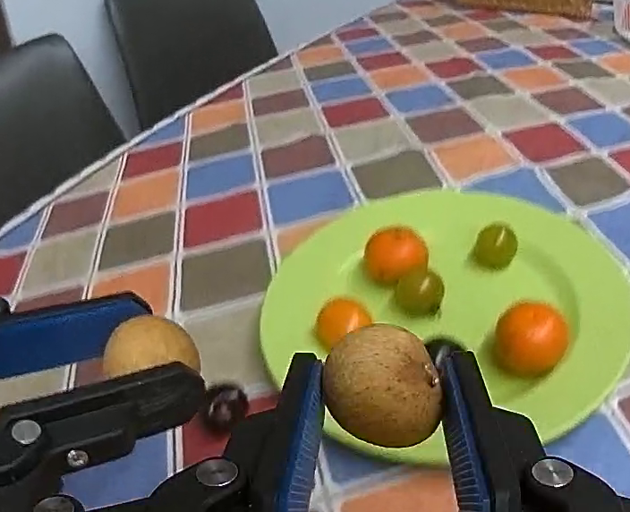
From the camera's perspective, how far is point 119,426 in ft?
0.38

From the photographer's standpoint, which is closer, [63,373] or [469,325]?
[469,325]

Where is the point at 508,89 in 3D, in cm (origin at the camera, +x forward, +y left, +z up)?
(58.5, -22.0, 19.1)

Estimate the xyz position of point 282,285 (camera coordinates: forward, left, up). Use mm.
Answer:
(348, 21, -18)

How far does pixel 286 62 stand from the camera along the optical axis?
30.38 inches

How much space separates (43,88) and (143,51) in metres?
0.27

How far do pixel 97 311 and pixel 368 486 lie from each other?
0.526 feet

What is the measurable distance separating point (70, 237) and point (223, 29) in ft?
2.77

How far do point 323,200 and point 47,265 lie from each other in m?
0.25

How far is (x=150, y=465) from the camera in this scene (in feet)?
0.91

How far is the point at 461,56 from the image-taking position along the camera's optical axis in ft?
2.26

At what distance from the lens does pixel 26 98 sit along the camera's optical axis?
0.83 metres

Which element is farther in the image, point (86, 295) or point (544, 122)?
point (544, 122)

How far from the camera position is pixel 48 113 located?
853 millimetres

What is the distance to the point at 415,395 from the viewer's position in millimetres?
108

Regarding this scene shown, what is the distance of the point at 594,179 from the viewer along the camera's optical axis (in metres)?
0.41

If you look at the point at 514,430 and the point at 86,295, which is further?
the point at 86,295

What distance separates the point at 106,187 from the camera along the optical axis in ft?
1.78

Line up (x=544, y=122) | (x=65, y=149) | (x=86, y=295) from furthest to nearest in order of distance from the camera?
(x=65, y=149) → (x=544, y=122) → (x=86, y=295)

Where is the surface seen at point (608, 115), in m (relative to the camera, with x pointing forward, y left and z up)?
(0.504, -0.303, 0.145)

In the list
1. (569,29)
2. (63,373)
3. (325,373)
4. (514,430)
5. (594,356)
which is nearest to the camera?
(514,430)

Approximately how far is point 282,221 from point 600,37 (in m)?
0.61

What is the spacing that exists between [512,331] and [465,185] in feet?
0.65
